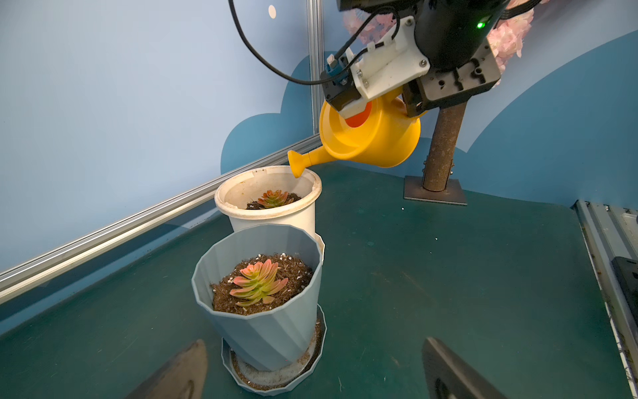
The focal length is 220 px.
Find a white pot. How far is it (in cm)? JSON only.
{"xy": [277, 218], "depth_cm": 29.9}
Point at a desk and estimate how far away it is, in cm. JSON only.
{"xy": [449, 276], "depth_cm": 37.1}
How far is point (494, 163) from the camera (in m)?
0.573
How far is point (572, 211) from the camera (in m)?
0.504
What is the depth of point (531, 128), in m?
0.510
